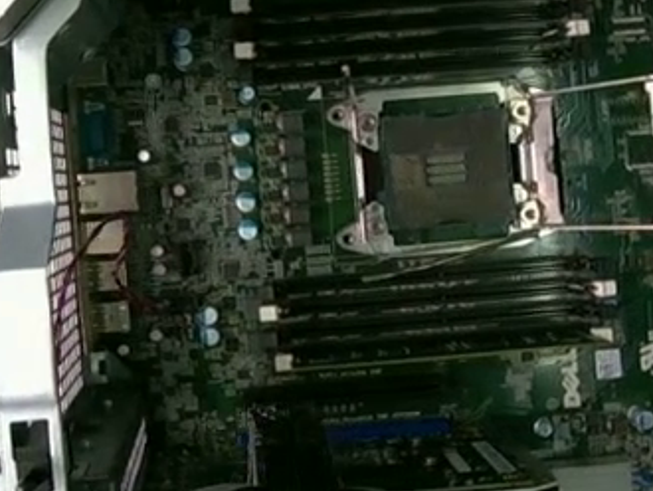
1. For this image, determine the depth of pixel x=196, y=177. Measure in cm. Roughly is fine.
35 cm
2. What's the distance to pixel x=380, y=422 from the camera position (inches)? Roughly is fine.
14 in
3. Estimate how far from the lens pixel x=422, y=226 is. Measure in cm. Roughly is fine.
36 cm
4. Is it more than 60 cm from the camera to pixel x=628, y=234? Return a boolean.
False
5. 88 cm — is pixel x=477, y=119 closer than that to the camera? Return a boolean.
True
